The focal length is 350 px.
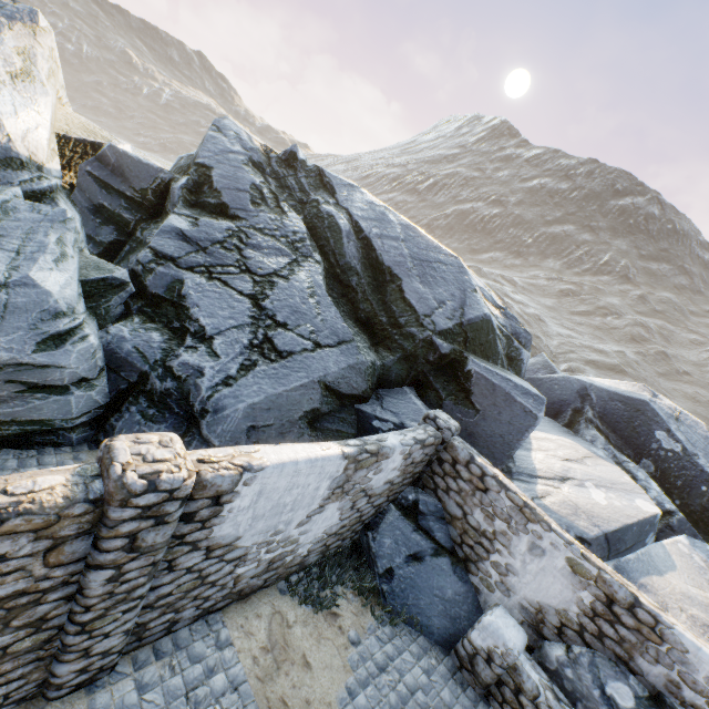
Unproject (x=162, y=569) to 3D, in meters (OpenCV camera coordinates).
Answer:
(-2.20, 2.47, 4.06)

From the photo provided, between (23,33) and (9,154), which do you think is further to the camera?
(23,33)

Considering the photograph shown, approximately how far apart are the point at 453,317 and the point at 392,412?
11.8ft

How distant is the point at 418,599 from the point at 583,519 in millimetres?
4398

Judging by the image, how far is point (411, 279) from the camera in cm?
1092

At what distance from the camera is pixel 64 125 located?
12070 mm

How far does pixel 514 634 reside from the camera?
617cm

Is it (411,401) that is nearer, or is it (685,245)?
(411,401)

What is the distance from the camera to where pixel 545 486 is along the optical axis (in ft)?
30.3

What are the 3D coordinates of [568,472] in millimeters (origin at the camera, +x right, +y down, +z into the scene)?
(6070, 3341, 10039)

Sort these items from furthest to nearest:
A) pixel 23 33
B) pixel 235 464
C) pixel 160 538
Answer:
1. pixel 23 33
2. pixel 235 464
3. pixel 160 538

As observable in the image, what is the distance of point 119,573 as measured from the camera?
3447mm

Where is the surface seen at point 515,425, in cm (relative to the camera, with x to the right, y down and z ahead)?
(429, 190, 944)

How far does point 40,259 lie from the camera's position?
6.06 meters

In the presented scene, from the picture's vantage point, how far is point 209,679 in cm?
471

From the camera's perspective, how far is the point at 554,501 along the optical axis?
8695 mm

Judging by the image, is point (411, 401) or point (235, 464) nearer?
point (235, 464)

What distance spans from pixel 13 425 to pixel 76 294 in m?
2.47

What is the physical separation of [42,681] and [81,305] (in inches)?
217

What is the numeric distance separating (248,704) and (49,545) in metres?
3.68

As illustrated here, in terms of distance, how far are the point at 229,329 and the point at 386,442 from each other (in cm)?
402

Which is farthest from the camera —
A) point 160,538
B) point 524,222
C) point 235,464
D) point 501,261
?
point 524,222

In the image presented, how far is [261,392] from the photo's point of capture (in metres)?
6.85
